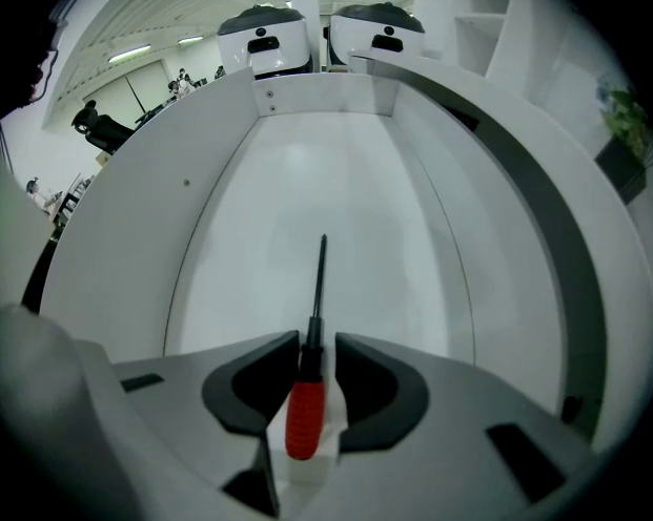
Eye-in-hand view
Determine the distance from the surface at column 263, row 132 to the surface at column 351, row 193. (Unit: cm) Round it. Digits only.
23
What's the range from the camera to the surface at column 351, row 193 in cm? Round it. Digits only.
17
Q: distance between the surface at column 322, row 118 and the surface at column 247, row 123 in cm? Round it. Digits only.
15
